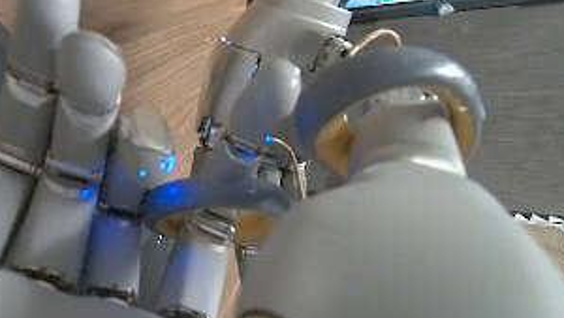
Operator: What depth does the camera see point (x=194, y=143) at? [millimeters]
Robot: About 453 millimeters from the camera.
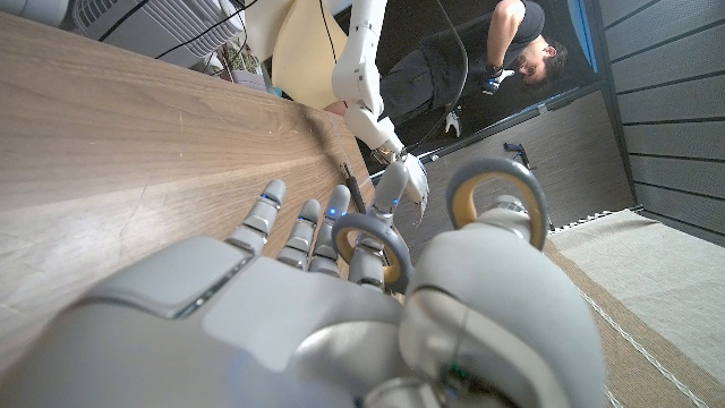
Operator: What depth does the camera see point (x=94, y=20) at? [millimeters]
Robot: About 810 millimeters from the camera.
